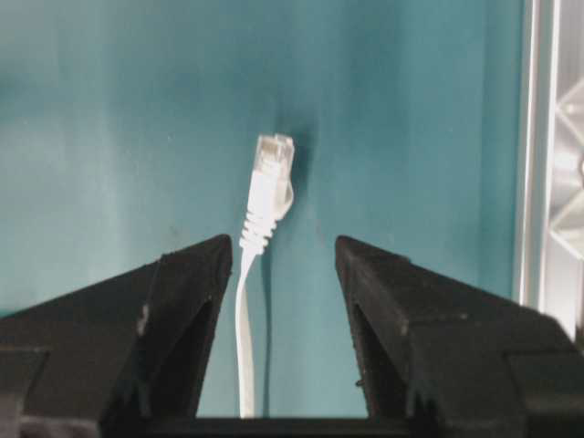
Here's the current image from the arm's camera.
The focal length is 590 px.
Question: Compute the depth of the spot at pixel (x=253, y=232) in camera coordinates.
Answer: about 19.2 cm

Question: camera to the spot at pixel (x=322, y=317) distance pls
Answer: about 20.6 cm

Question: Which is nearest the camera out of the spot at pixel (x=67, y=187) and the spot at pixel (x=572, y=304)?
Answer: the spot at pixel (x=572, y=304)

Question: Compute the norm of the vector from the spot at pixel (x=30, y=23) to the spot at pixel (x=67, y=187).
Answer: about 5.6 cm

